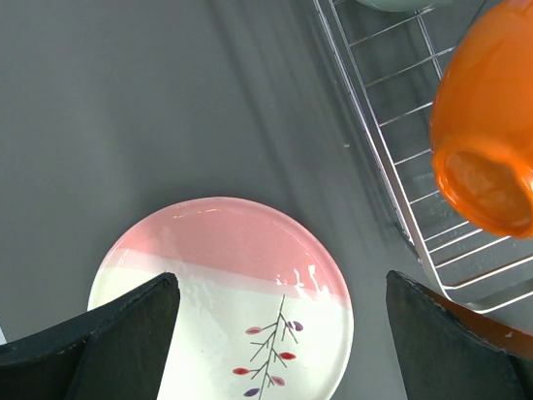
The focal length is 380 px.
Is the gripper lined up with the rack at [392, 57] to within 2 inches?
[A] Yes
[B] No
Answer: [B]
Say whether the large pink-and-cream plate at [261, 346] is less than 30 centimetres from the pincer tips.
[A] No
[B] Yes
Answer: [B]
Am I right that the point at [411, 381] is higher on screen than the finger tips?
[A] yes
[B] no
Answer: [B]
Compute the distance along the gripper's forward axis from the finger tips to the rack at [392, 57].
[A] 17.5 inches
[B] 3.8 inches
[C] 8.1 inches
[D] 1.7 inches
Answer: [C]
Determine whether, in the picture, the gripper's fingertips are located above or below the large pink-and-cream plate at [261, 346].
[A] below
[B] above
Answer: [B]
